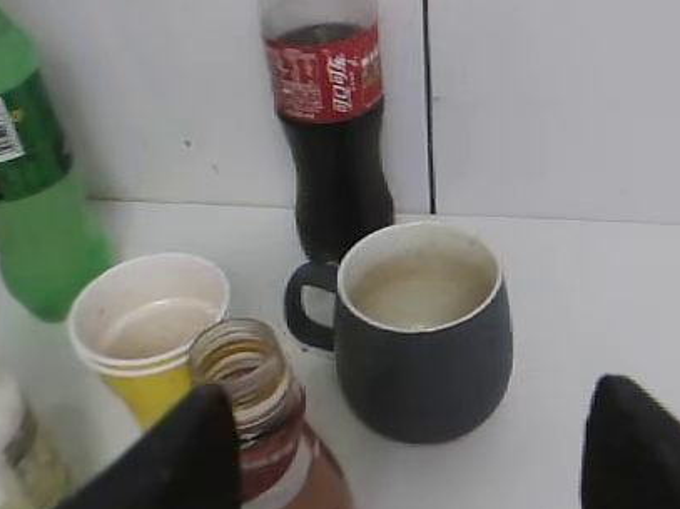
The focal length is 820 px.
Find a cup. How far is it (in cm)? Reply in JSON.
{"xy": [421, 334], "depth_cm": 34.9}
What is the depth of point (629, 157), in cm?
48.8
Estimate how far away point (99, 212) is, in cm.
55.2
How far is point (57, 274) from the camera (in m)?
0.456
